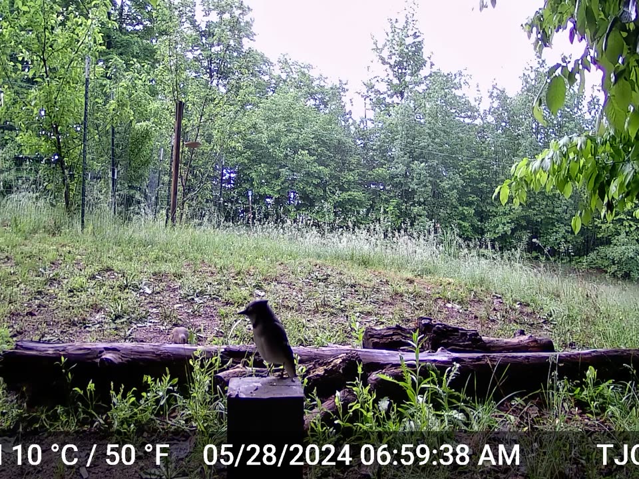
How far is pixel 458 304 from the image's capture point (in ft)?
14.3

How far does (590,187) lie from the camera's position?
70.8 inches

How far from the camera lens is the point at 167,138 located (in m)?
9.67

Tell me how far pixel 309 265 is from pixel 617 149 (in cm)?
342

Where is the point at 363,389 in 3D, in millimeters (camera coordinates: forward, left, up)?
(1810, -170, -585)

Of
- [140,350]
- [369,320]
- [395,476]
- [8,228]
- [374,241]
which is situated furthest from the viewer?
[374,241]

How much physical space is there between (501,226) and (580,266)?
302 cm

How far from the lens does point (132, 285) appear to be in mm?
3608

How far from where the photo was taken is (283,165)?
41.5 feet

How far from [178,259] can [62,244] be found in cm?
121

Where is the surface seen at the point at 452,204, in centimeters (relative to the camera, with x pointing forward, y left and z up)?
(1284, -362, 96)

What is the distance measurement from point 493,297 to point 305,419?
11.4 feet

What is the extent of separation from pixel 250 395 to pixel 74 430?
1.20m

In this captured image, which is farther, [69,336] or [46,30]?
[46,30]

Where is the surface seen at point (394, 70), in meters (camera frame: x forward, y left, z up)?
(14.35, -2.29, 5.22)

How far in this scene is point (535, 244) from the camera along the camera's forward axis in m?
11.3

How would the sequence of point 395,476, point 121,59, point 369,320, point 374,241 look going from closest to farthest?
point 395,476 → point 369,320 → point 374,241 → point 121,59

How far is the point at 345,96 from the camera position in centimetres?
1441

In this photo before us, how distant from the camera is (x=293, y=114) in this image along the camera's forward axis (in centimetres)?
1272

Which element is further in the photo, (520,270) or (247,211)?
(247,211)

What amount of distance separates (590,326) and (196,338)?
10.5 feet

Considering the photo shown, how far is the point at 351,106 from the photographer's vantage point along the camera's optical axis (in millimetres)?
14374

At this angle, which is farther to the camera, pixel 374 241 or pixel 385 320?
pixel 374 241
